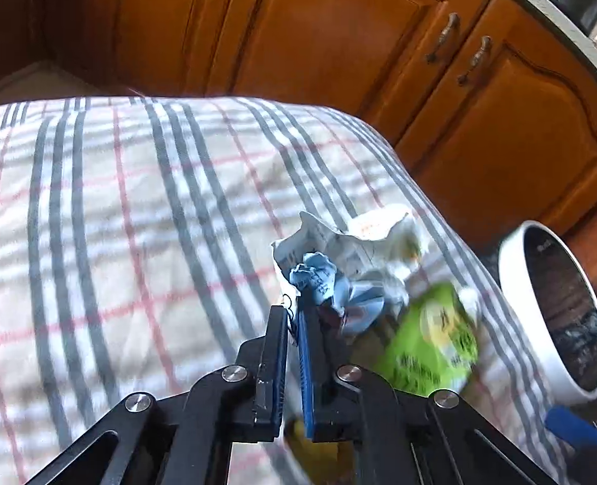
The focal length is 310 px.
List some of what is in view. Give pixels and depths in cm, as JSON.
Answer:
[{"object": "plaid cloth", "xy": [75, 230], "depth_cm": 12.0}]

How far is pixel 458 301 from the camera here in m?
0.145

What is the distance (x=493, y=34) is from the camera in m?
0.368

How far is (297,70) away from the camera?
56.5 centimetres

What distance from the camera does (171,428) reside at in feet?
0.205

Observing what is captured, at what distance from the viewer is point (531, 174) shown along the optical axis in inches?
19.56

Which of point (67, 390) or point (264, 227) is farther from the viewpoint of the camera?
point (264, 227)

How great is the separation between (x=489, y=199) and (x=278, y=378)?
65.8 cm

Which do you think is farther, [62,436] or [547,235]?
[547,235]

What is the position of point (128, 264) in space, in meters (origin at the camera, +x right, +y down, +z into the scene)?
(-0.075, 0.010, 0.124)

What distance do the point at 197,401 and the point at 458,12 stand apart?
59.7 cm

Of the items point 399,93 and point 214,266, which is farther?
point 399,93

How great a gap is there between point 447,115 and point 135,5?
30.99 inches

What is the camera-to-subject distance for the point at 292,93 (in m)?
0.604

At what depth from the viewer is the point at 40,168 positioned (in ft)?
0.415

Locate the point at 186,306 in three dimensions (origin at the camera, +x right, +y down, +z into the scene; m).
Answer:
(-0.047, 0.027, 0.125)

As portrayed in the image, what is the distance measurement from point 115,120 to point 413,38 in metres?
0.503

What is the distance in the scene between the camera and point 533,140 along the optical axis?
454 mm
